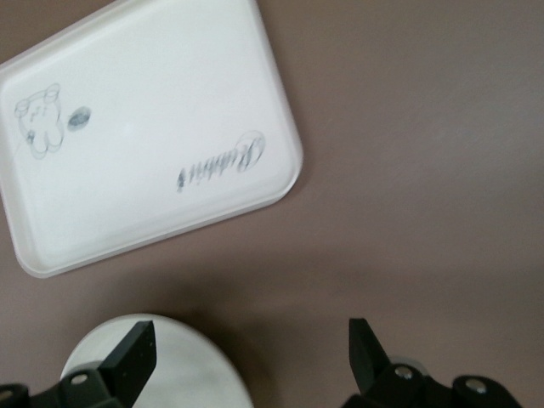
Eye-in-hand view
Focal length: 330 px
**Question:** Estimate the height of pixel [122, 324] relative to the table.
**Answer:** 0.021 meters.

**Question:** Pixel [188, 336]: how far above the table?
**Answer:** 0.015 meters.

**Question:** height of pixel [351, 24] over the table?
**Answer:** 0.000 meters.

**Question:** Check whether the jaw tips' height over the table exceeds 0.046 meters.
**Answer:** Yes.

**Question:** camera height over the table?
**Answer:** 0.264 meters.

